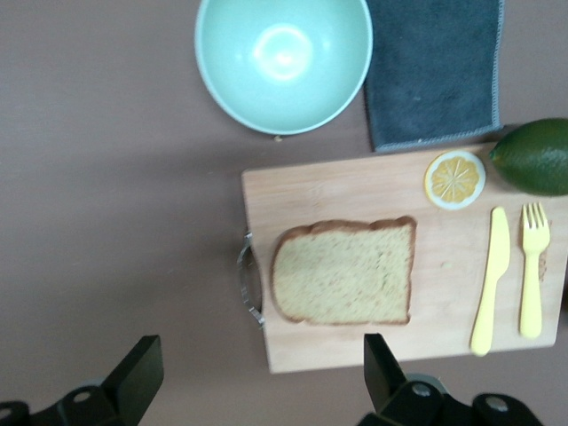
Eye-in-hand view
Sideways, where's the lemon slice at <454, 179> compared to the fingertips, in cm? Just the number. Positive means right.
+17.6
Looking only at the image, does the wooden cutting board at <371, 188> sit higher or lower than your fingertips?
higher
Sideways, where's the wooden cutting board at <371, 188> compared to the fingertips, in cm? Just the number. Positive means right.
+9.6
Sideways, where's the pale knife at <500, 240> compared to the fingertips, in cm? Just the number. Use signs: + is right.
+23.4
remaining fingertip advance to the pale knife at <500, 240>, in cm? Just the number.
18.9
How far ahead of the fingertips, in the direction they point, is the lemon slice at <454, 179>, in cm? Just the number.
17.6
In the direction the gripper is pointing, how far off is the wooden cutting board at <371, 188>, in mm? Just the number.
181
